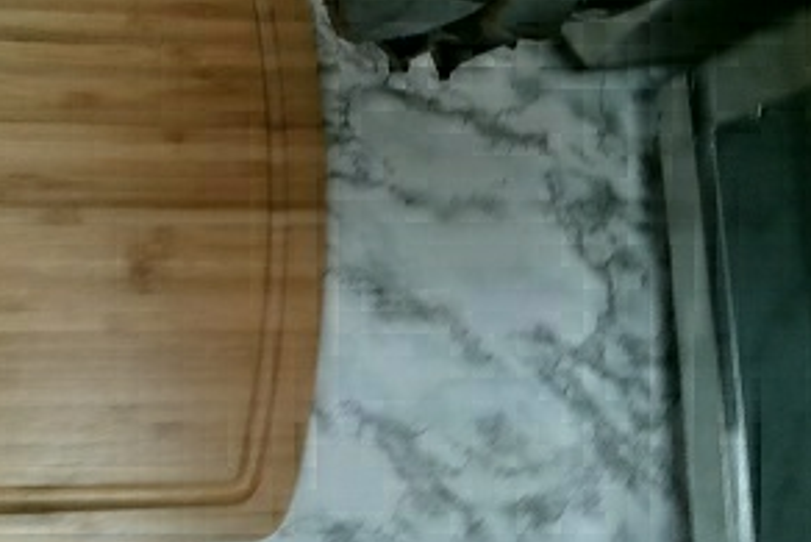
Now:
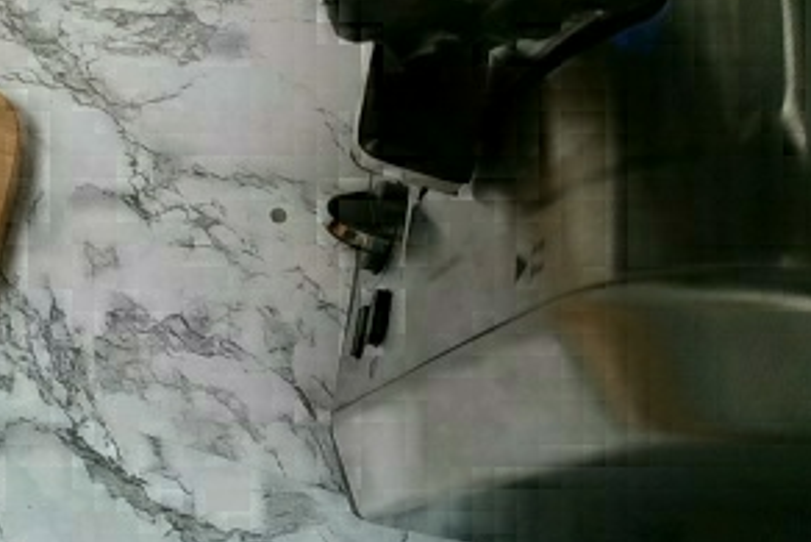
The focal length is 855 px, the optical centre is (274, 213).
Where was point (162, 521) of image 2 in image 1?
[462, 118]
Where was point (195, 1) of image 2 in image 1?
out of view
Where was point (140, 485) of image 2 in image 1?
[441, 103]
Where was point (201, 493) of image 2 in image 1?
[478, 97]
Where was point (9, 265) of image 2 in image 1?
out of view
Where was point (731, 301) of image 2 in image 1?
out of view
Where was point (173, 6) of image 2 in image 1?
out of view
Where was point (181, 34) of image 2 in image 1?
out of view
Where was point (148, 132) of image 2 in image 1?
out of view
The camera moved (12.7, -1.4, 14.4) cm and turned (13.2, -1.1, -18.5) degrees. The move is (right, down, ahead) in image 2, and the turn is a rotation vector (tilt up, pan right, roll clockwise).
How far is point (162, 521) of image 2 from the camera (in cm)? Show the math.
Same point in image 1: (462, 118)
Lens distortion: small
Without the rotation = (462, 118) rotated by (-13.2, 1.1, 18.5) degrees = (470, 381)
Disparity in x = 470 - 162 = 308 px
Pixels from centre = 470 - 274 = 196 px
Depth = (focal length * move right - pixels from centre * move ahead) / disparity = (855 * 12.7 - 196 * 14.4) / 308 = (10858.5 - 2822.4) / 308 = 8036.1 / 308 = 26.1 cm
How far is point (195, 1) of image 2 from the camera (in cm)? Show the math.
Same point in image 1: out of view, so can't triangulate
Estimated depth: about 33.5 cm
